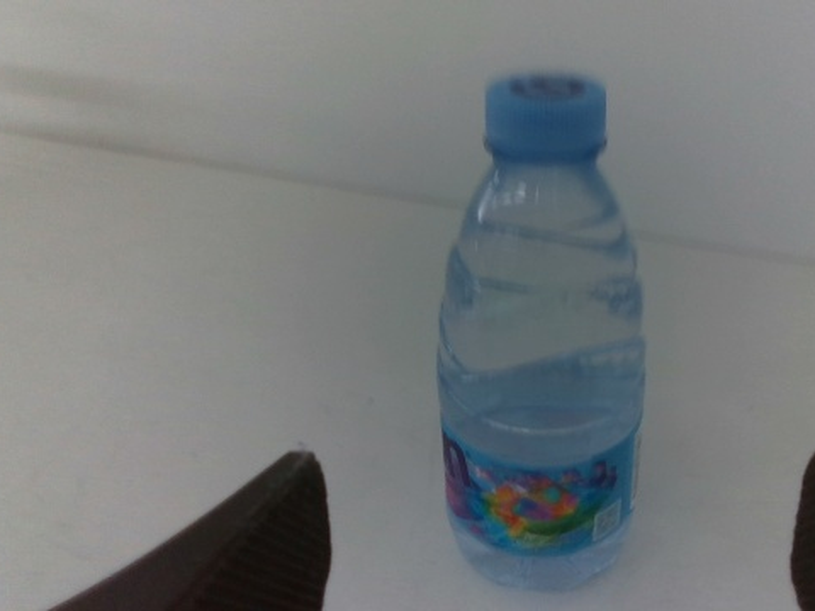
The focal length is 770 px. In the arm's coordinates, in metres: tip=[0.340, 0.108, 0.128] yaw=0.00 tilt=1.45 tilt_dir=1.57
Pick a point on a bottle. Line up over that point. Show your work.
Bottle: at (542, 340)
Spot straight below the gripper: below the picture
Gap right in the picture ≈ 0.000 m
Gap up in the picture ≈ 0.089 m
Picture right, in the arm's axes = (cos(yaw), sin(yaw)) = (cos(0.00), sin(0.00)) = (1.000, 0.000)
Picture up, in the arm's axes = (-sin(yaw), cos(yaw)) = (0.000, 1.000)
Move = gap right · picture right + gap up · picture up = 0.000 · (1.000, 0.000) + 0.089 · (0.000, 1.000) = (0.000, 0.089) m
New position = tip + move = (0.340, 0.108) + (0.000, 0.089) = (0.340, 0.197) m
Distance to move = √(0.000² + 0.089²) = 0.089 m
Lined up before moving (within 0.02 m)? 0.089 ≥ 0.02, so no
